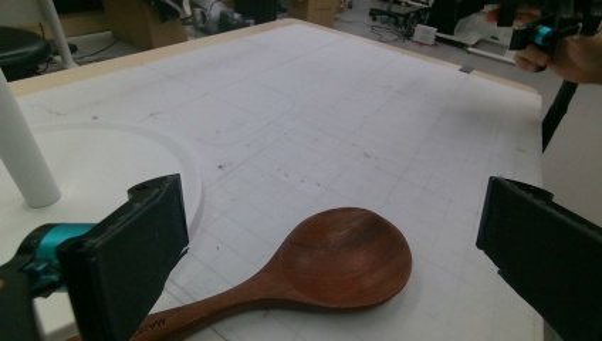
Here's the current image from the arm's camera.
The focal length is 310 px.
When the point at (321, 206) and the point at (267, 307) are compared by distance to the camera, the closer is the point at (267, 307).
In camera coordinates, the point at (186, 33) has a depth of 2155 millimetres.
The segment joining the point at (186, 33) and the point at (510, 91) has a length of 2168 millimetres.
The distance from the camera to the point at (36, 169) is 195 millimetres.
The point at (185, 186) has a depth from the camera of 240 millimetres.
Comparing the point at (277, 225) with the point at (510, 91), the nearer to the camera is the point at (277, 225).
